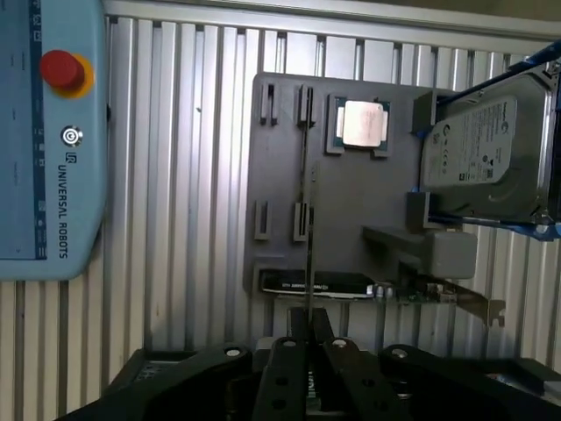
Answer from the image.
Between the blue teach pendant at (x=53, y=132) and the grey holder plate at (x=342, y=202), the more distant from the lens is the grey holder plate.
The camera is separated from the ram at (x=305, y=167) by 33.4 cm.
The processor chip at (x=364, y=123) and the hard drive at (x=478, y=149) sit about 10.4 cm from each other.
The depth at the hard drive at (x=478, y=149) is 26.1 cm.
The processor chip at (x=364, y=123) is farther from the camera than the surface at (x=518, y=224) by 10.3 cm.
As the crow flies, the grey holder plate at (x=342, y=202) to the ram at (x=305, y=167) is 5.1 cm.
The distance from the camera to the surface at (x=158, y=362) comes out to 33.0 cm.
